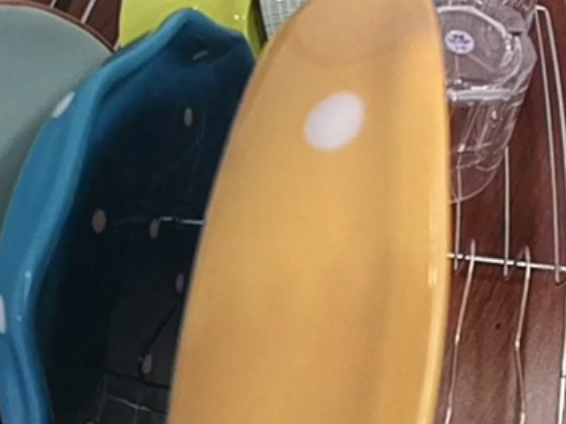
Input: Is pixel [507, 136] more remote from the camera than pixel [29, 59]? Answer in JSON.
Output: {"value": true}
Input: Quick check: how far is pixel [507, 136] from pixel [530, 98] in metres? Answer in JSON.
Output: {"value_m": 0.108}
Input: If you measured straight from pixel [113, 308] to pixel [29, 59] with a ruler, what would you get in metres? Answer in JSON.
Output: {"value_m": 0.106}
Input: How far is pixel [149, 364] located from pixel [185, 225] in metres? Answer in JSON.
Output: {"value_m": 0.052}
Input: Which object lies further away from the lens, pixel [153, 343] or pixel [530, 98]? Answer in JSON.
Output: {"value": "pixel [530, 98]"}
Input: Need depth of pixel [113, 308] from the camera. Report lengths in metres. Answer in JSON.
Output: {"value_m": 0.152}
Input: Depth estimate for pixel [149, 364], please. Report lengths in metres. Answer in JSON.
Output: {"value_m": 0.175}
